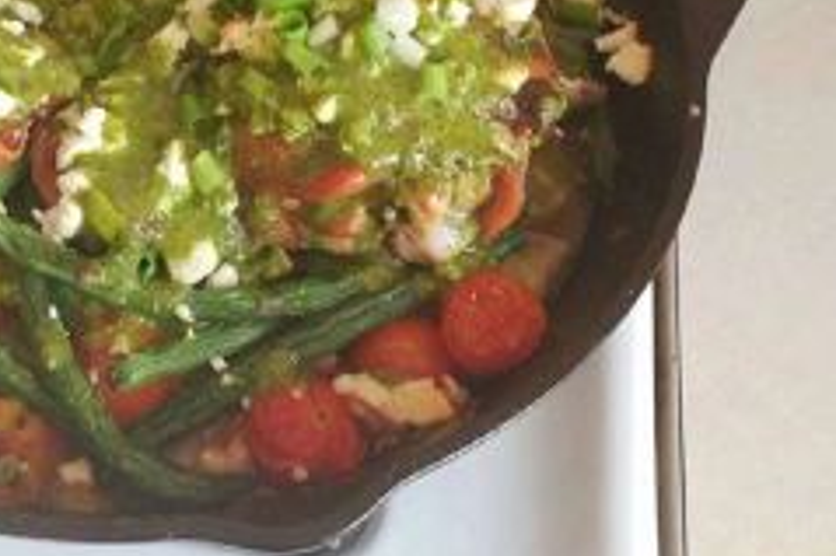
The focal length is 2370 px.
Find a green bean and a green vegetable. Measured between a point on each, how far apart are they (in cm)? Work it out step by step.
Green bean: pixel (169, 291), depth ~ 61.6 cm
Green vegetable: pixel (278, 361), depth ~ 61.2 cm
Difference in the image plane ~ 3.3 cm
Depth difference = 61.6 - 61.2 = 0.4 cm
Distance = sqrt(difference in the image plane**2 + depth difference**2) = sqrt(3.3**2 + 0.4**2) = 3.3 cm
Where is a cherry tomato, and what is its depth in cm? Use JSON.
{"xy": [12, 445], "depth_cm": 60.7}
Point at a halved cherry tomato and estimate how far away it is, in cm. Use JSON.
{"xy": [302, 435], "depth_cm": 59.3}
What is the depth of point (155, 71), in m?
0.637
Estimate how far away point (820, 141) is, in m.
0.681
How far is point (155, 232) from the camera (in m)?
0.613
